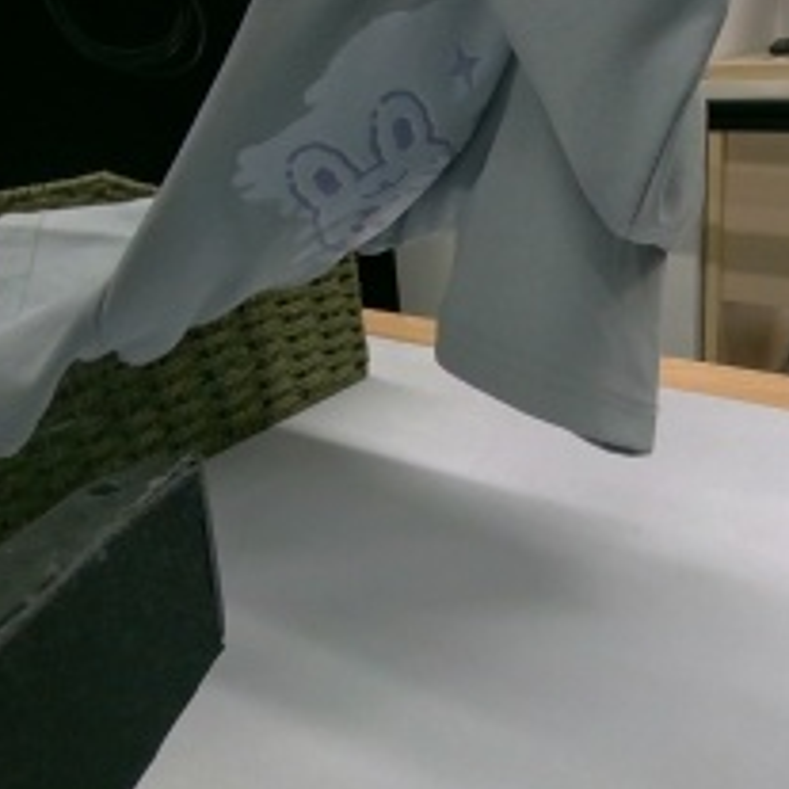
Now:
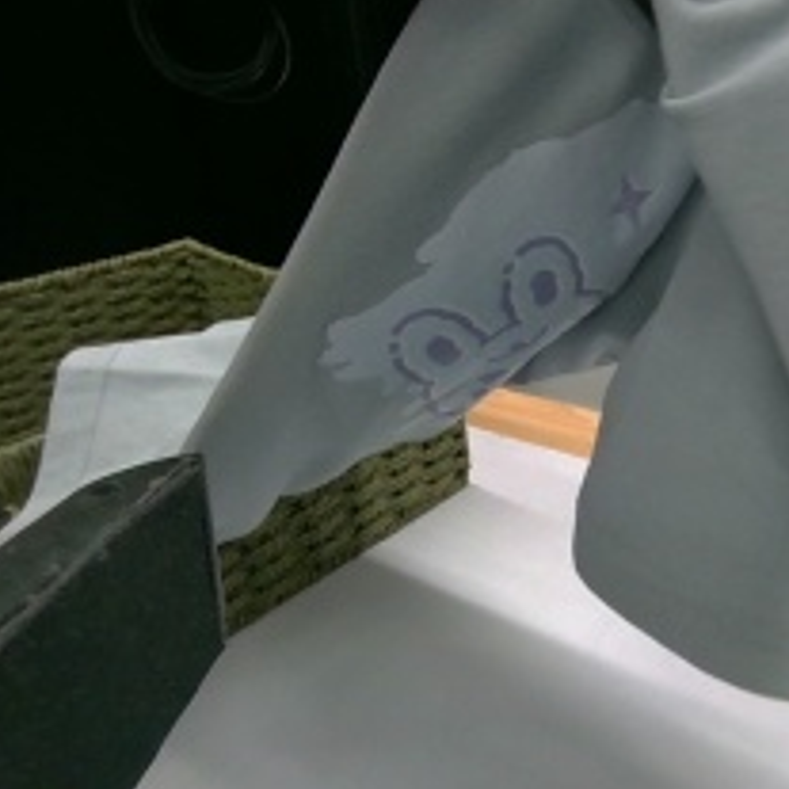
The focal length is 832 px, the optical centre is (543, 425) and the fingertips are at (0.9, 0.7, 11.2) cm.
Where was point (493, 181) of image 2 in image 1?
[359, 41]
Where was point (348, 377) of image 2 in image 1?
[253, 197]
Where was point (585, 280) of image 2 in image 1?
[434, 129]
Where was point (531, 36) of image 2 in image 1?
out of view
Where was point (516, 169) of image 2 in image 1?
[376, 33]
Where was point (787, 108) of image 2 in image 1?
out of view
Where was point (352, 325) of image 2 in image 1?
[256, 152]
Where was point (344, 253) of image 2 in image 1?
[249, 93]
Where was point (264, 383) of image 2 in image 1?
[184, 203]
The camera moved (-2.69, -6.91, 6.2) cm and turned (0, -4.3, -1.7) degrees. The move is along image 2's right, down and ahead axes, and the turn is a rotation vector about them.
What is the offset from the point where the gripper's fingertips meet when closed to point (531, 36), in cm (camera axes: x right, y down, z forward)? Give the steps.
Same point in image 1: out of view, so can't triangulate
Depth by eye ≈ 16.6 cm
Right of the camera = (x − centre x) × depth ÷ focal length = (531 − 543) × 16.6 ÷ 832 = -0.2 cm
Down from the camera = (y − centre y) × depth ÷ focal length = (36 − 425) × 16.6 ÷ 832 = -7.8 cm
From the fingertips = (right, down, depth) − fingertips = (-0.2, -7.8, 16.6) − (0.9, 0.7, 11.2) = (-1.1, -8.5, 5.4) cm
Between the fingers? no
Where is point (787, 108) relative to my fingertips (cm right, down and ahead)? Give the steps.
Same point in image 1: out of view, so can't triangulate
Depth by eye ≈ 14.4 cm
Right of the camera = (x − centre x) × depth ÷ focal length = (787 − 543) × 14.4 ÷ 832 = 4.2 cm
Down from the camera = (y − centre y) × depth ÷ focal length = (108 − 425) × 14.4 ÷ 832 = -5.5 cm
From the fingertips = (right, down, depth) − fingertips = (4.2, -5.5, 14.4) − (0.9, 0.7, 11.2) = (3.3, -6.2, 3.2) cm
Between the fingers? no
